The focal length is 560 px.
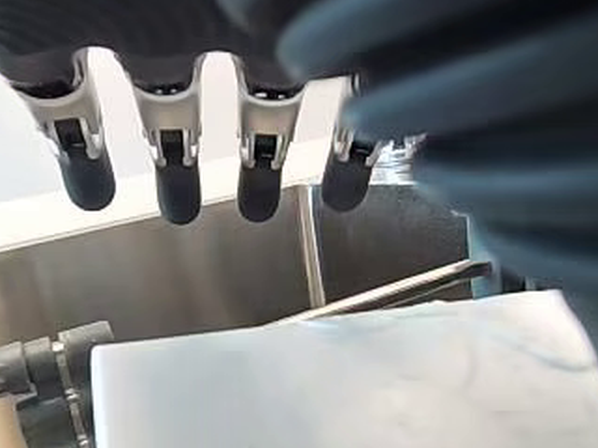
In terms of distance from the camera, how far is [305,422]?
0.090 metres

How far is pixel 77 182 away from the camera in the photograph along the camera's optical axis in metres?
0.158

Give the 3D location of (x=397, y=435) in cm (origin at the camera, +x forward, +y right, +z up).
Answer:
(9.0, 1.5, -3.3)

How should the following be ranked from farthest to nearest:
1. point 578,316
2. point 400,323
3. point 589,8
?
point 400,323 > point 578,316 > point 589,8

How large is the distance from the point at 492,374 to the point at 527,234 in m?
0.042

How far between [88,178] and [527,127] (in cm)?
13.0

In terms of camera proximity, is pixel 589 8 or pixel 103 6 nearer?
pixel 589 8

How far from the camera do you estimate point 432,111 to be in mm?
62

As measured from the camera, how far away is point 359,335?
101 mm

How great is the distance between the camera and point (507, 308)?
11.4 cm

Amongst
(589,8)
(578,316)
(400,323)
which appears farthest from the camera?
(400,323)

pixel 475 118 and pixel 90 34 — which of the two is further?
pixel 90 34

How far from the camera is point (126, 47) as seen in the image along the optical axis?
0.284ft

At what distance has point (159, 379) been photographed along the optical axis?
97mm

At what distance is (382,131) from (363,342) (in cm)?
4.4

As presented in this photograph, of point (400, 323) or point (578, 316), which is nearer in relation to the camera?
point (578, 316)

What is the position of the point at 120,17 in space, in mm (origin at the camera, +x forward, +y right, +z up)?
(79, -26, 29)

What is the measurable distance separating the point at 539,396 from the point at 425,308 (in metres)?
0.024

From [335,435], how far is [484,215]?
0.140 feet

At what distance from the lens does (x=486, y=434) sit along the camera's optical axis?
9.2 centimetres

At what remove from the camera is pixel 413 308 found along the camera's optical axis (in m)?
0.112

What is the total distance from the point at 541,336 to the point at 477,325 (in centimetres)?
1.2

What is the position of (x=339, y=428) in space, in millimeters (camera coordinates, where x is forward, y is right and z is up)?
(90, 6, -32)
